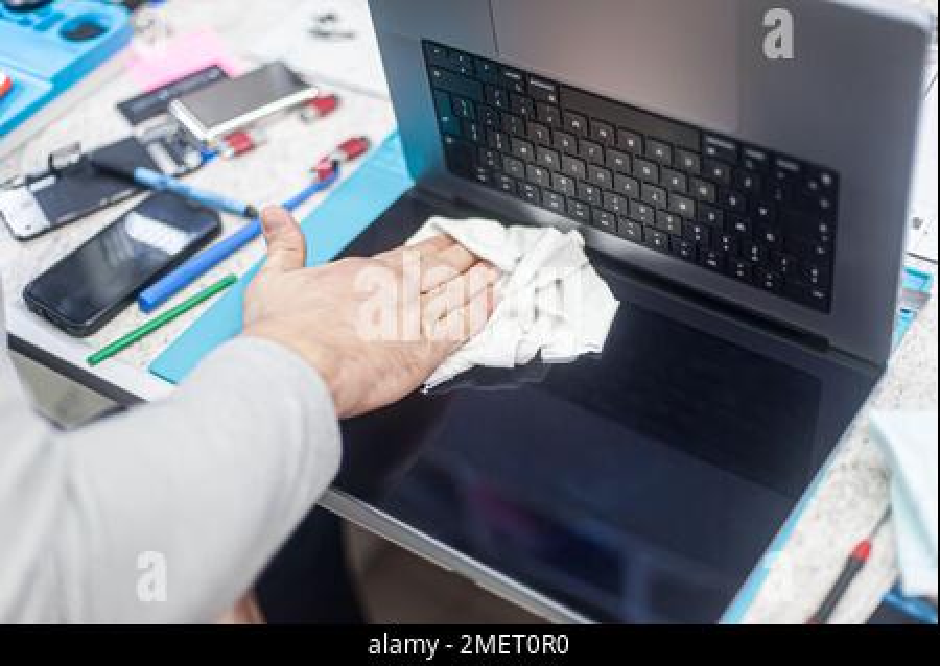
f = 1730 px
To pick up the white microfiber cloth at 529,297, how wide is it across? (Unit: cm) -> 13.6 centimeters
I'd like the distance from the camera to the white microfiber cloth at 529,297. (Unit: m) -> 1.083 meters
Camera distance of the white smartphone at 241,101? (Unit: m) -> 1.297 meters
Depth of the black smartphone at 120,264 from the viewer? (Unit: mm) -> 1183 millimeters
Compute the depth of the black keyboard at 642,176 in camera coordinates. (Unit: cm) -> 105.1 centimeters
